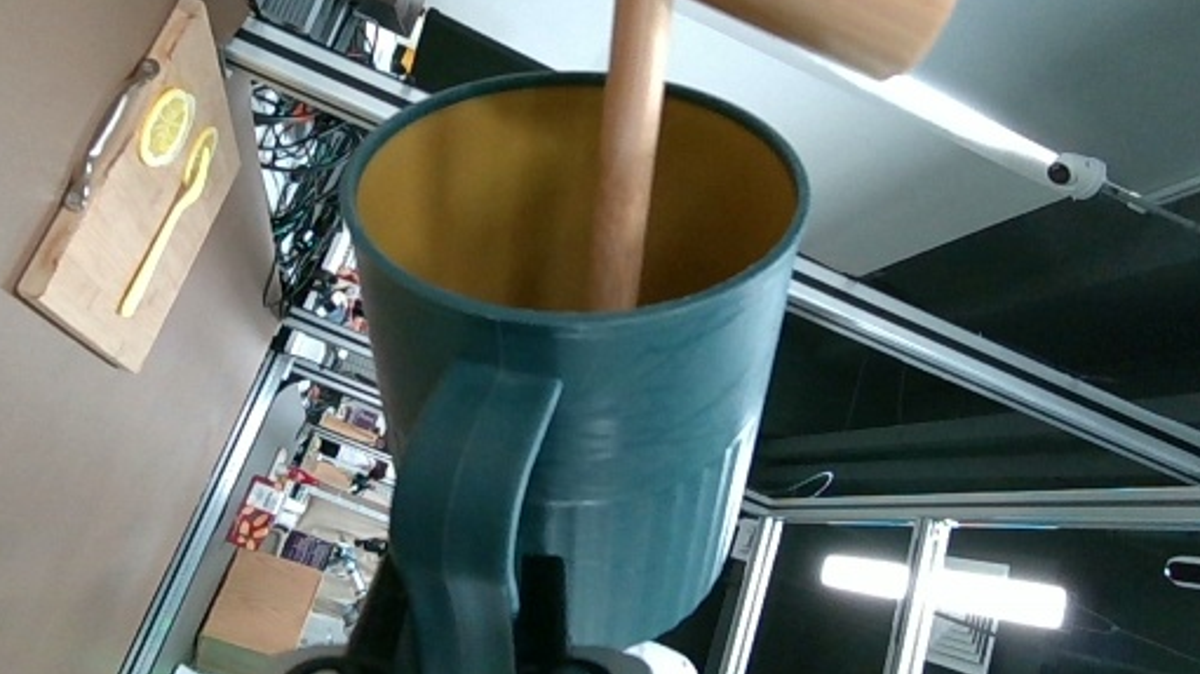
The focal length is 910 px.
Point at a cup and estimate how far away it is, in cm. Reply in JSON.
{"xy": [569, 433], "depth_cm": 13.6}
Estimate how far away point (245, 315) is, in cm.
147.1
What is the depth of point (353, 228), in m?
0.14
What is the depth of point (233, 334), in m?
1.42
